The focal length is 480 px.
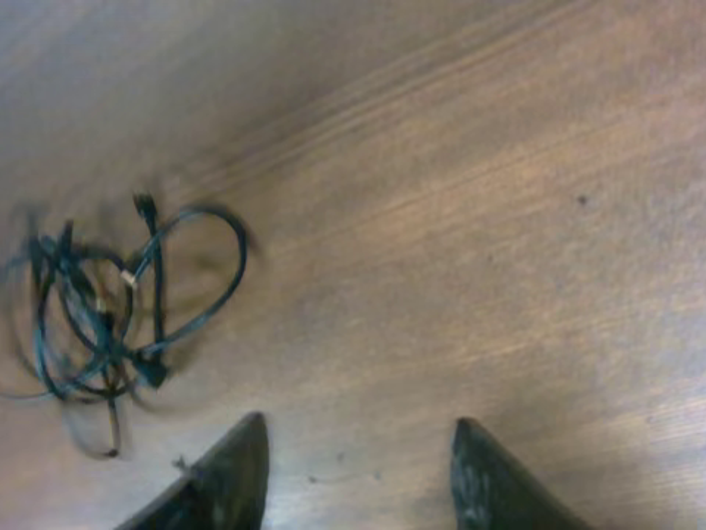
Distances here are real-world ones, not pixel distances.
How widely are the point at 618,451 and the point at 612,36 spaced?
233 millimetres

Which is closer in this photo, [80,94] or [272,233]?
[272,233]

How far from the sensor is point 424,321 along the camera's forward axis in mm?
305

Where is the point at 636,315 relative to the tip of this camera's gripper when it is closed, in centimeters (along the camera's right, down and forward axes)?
(15.0, -0.7, 15.7)

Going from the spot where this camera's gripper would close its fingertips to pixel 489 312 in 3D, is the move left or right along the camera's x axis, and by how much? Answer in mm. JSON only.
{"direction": "right", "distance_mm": 81}

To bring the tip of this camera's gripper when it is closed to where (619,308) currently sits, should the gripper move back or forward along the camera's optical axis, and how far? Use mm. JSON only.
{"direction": "forward", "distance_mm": 160}

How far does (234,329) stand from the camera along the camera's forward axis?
0.375 metres

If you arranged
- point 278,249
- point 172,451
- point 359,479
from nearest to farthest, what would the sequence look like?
point 359,479 < point 278,249 < point 172,451

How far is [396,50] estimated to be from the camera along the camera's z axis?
336mm

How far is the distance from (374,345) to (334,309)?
3.9 centimetres

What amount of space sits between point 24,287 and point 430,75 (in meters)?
0.469

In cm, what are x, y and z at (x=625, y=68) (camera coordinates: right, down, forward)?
(15.6, -11.2, 26.6)

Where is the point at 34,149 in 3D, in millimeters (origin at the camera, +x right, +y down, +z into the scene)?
(-353, -128, 533)

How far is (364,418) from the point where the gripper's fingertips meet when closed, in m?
0.232

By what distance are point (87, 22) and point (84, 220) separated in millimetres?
220

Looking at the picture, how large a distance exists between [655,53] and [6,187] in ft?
2.088

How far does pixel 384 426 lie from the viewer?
31.0cm

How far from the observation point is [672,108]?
254 millimetres

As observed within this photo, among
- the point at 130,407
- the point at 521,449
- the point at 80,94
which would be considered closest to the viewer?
the point at 521,449

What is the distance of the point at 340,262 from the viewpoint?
33.8 cm

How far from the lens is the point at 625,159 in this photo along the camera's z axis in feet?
0.859

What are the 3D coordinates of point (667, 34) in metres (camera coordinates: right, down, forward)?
(0.175, -0.128, 0.259)

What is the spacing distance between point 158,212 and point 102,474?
0.778ft

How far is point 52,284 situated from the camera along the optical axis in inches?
19.21

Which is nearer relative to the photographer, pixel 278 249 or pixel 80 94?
pixel 278 249

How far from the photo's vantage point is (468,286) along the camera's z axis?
0.967 ft

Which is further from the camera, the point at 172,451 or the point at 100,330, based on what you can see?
the point at 100,330
